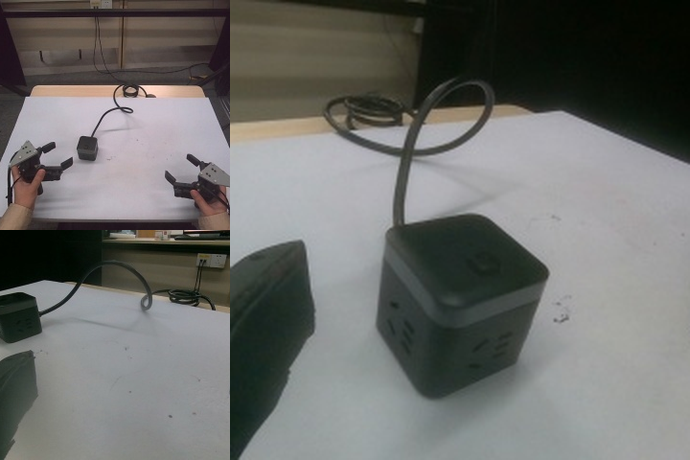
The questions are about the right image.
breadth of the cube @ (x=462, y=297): 2.8 inches
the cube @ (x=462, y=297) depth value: 6.3 inches
